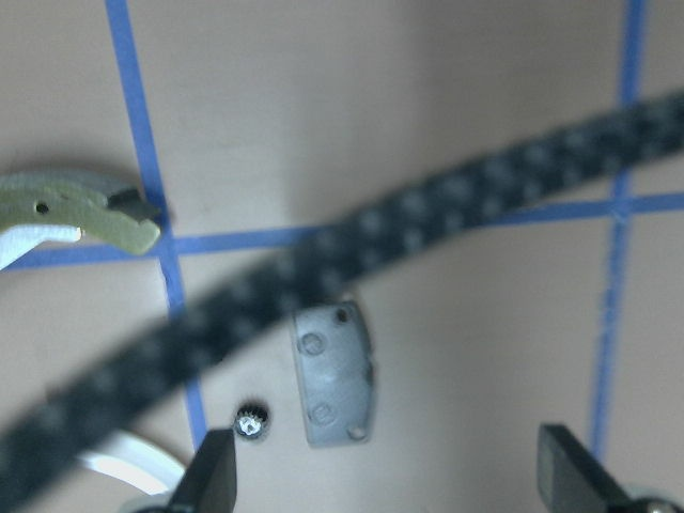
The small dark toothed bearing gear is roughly 2 cm across.
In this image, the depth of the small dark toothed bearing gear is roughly 29 cm.
